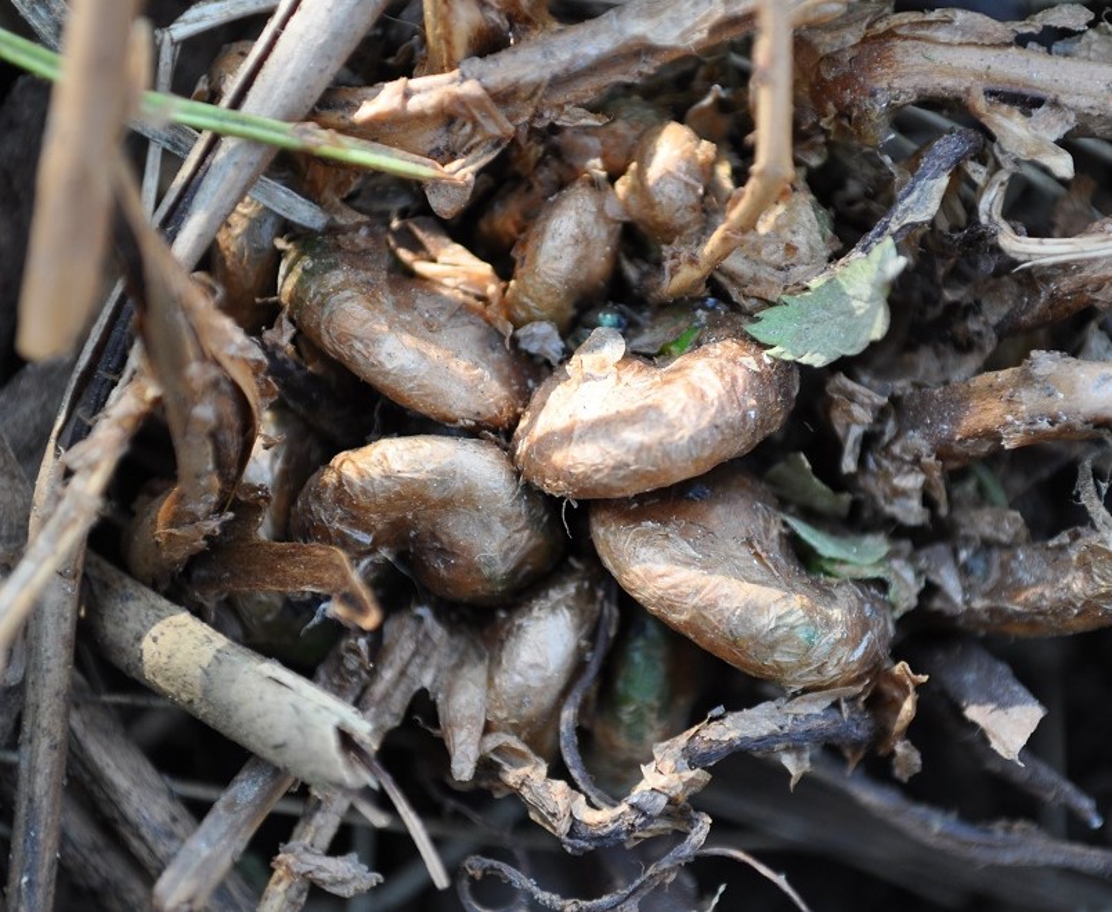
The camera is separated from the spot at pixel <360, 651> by 15.0 centimetres.
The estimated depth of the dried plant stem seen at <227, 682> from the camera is 14.1 centimetres.
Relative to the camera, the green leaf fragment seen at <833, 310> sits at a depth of 14.4 centimetres.
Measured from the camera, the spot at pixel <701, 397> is 13.6 centimetres away.
